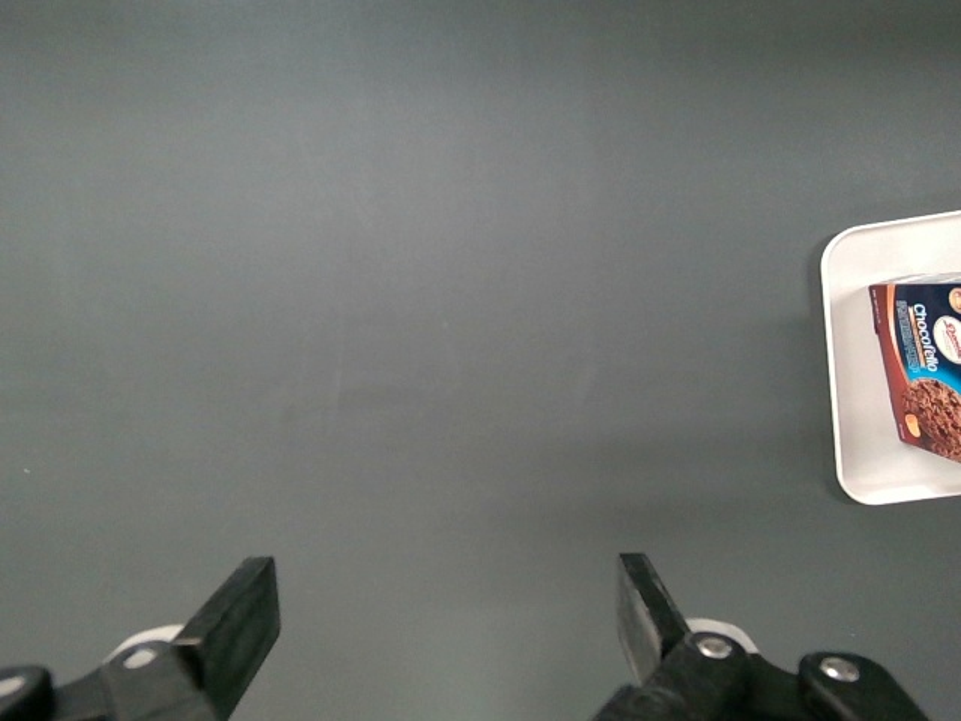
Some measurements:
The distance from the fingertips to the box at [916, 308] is 17 in.
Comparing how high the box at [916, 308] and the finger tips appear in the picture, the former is higher.
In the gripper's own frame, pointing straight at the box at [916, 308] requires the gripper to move up.
